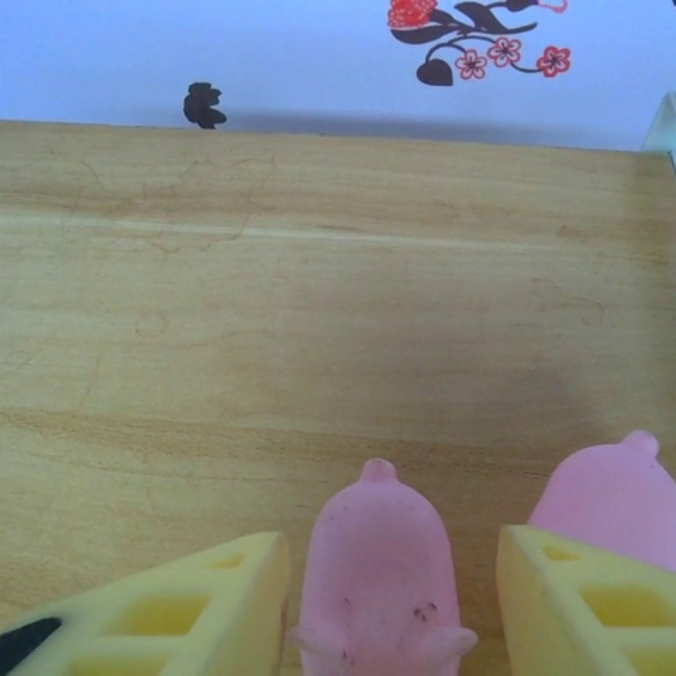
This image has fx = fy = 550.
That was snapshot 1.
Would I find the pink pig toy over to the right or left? Right.
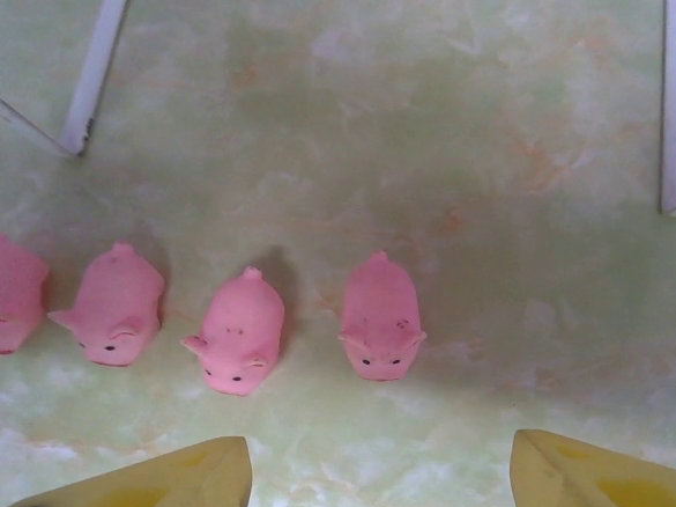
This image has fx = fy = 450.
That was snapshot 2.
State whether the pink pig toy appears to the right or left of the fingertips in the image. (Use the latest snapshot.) Left.
